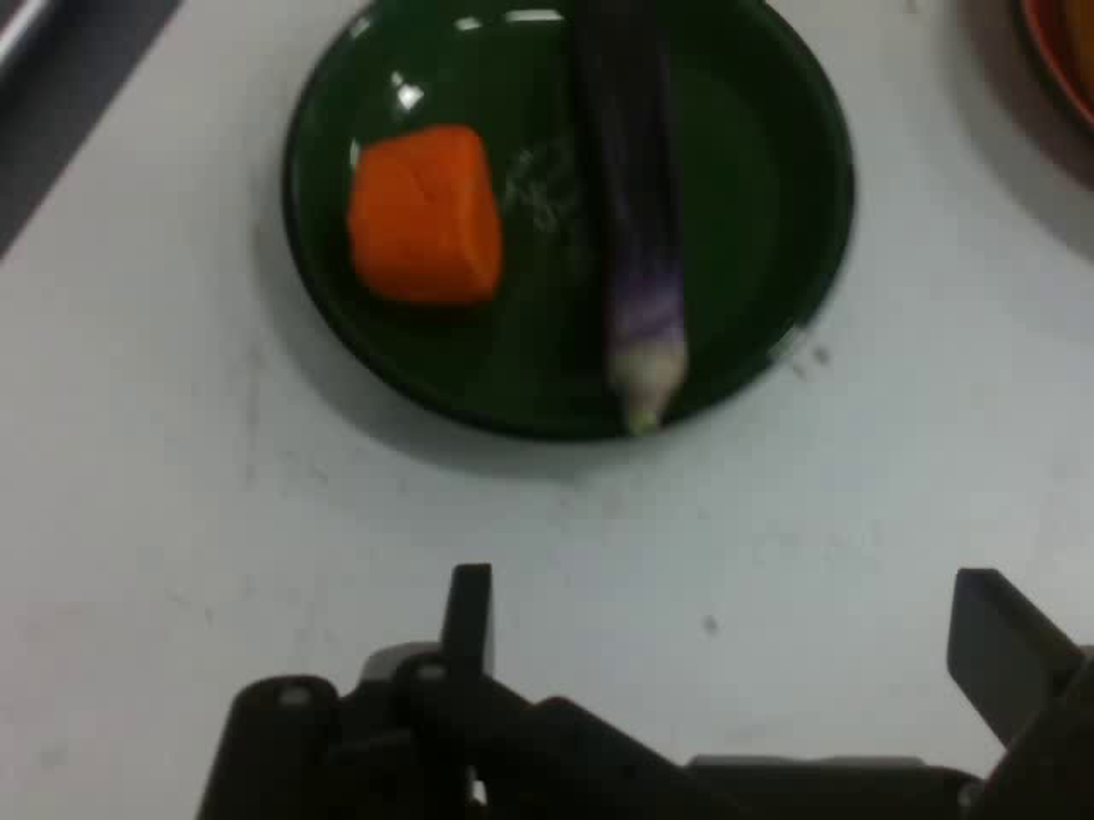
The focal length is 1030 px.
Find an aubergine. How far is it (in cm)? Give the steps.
Pixel: (628, 207)
Endpoints: (604, 218), (677, 211)
Span in the image = √((677 - 604)² + (218 - 211)²) = 73 px
Actual span ≈ 2.7 cm
Depth = focal length · actual span / span in the image = 1030 · 2.7 / 73 = 38.1 cm
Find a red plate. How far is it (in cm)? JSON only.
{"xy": [1064, 52], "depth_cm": 43.5}
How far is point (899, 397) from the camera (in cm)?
39.9
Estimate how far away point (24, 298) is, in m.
0.414
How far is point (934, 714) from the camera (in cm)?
36.3
